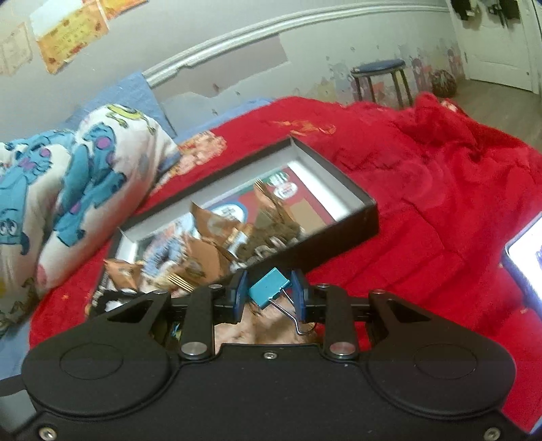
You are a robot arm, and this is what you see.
Give the pixel coordinates of a teal clip. Answer: (269, 287)
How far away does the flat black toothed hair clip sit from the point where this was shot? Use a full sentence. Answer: I don't see any flat black toothed hair clip in this image.
In this picture, how far from the camera is pixel (242, 223)? Tell me briefly. Answer: About 29.9 cm.
Does the camera see pixel (110, 89) from a shorter distance than pixel (234, 263)? True or false? Answer: False.
